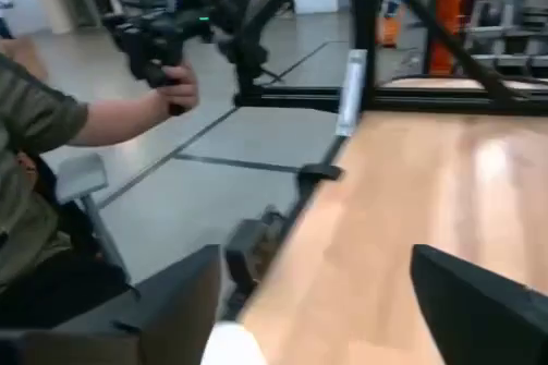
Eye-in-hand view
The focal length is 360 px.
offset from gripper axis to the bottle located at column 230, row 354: Left 1.5 inches; down 3.7 inches.
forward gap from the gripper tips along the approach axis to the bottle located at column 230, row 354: 2.2 inches.
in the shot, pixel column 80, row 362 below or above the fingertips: Below.
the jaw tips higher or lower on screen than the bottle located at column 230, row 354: Higher.
